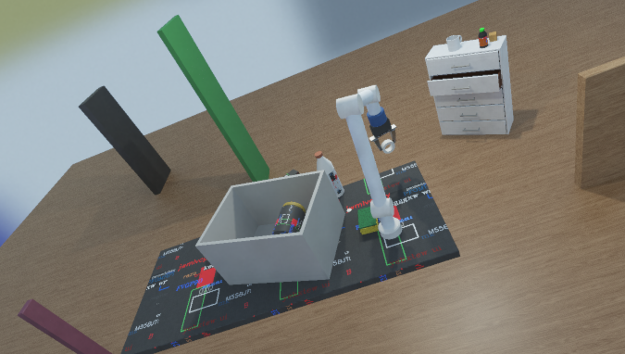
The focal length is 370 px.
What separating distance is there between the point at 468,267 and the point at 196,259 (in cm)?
144.7

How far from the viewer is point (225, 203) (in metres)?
1.415

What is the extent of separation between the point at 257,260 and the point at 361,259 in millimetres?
340

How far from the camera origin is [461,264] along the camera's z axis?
208.3cm

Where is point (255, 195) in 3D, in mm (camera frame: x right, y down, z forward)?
(-220, 72, 1464)

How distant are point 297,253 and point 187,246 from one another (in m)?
0.722

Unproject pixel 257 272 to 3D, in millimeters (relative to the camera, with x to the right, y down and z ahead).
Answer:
(-185, 328, 1283)

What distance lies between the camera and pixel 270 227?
154.1 cm

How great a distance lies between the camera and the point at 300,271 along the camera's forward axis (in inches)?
47.91

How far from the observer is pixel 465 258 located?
82.89 inches

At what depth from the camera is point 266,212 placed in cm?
151.7

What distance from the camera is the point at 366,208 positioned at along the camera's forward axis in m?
1.352

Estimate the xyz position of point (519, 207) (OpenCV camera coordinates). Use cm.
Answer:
(127.9, 18.9, 222.2)

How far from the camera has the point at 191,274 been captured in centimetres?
151.4

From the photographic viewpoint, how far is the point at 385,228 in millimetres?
1228

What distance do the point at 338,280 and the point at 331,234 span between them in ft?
0.522

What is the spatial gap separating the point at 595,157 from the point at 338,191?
158.7 cm
